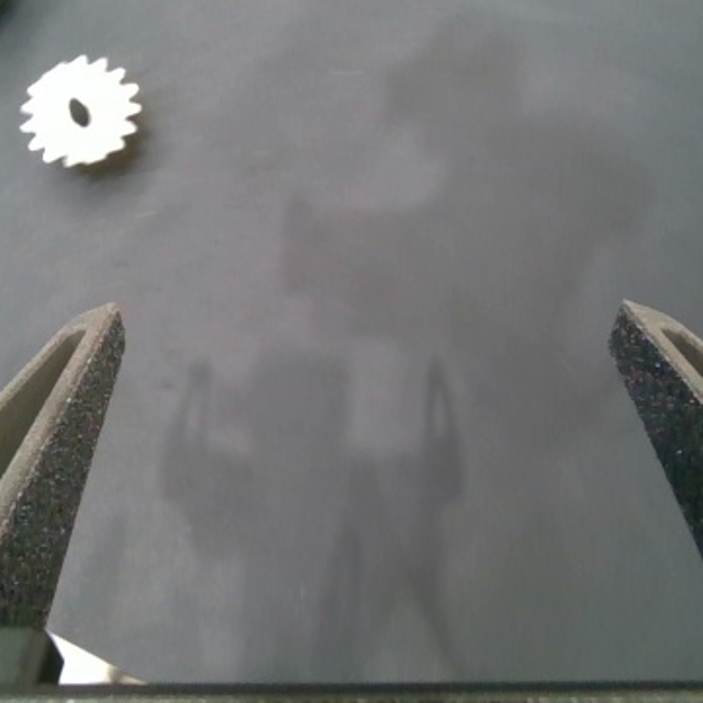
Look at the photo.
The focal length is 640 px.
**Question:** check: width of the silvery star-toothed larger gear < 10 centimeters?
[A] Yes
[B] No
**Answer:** [A]

